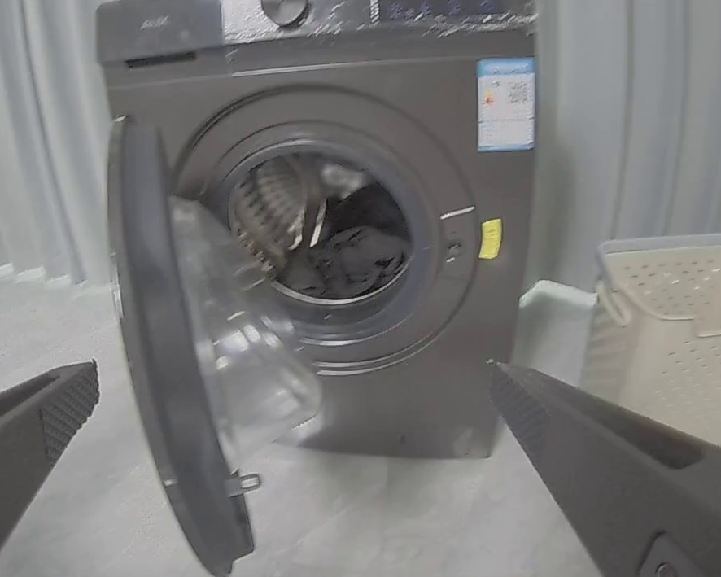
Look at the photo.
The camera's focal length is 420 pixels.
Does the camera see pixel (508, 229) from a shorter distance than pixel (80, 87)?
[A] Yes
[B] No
A
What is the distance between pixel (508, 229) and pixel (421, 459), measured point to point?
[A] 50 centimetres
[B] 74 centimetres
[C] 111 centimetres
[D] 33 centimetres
A
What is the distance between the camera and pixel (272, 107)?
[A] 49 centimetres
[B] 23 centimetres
A
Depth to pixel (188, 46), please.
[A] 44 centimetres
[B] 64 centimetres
A
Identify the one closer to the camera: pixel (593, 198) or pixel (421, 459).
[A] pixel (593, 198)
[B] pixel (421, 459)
B
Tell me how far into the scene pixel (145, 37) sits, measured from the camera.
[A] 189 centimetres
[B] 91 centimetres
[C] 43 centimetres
C
